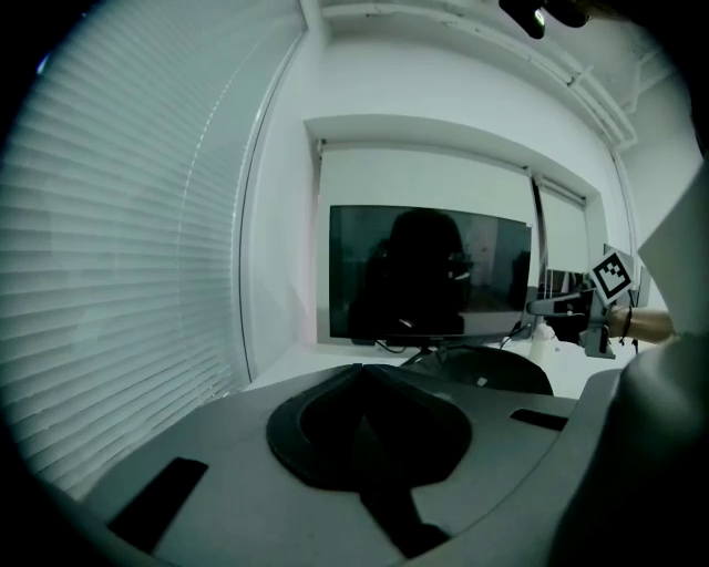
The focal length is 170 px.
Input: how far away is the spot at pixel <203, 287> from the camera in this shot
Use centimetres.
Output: 29.5 centimetres
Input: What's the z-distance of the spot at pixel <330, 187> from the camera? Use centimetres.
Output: 77.3 centimetres
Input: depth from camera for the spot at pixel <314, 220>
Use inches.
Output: 32.6 inches
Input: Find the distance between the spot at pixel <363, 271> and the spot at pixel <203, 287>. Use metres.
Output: 0.390 metres
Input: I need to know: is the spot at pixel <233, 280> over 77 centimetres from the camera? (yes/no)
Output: No
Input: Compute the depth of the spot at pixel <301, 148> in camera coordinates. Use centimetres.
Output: 64.0 centimetres
